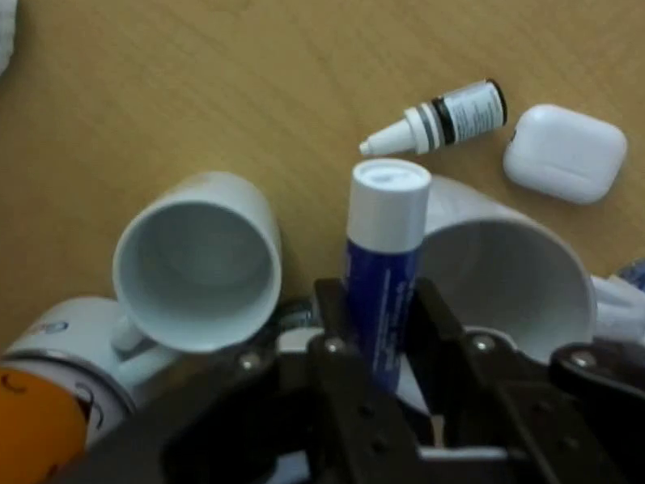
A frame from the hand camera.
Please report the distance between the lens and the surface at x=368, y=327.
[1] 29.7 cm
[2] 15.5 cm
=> 2
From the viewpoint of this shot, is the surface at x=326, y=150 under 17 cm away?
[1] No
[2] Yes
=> 1
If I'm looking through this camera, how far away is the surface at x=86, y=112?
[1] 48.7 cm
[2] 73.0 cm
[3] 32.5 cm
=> 3
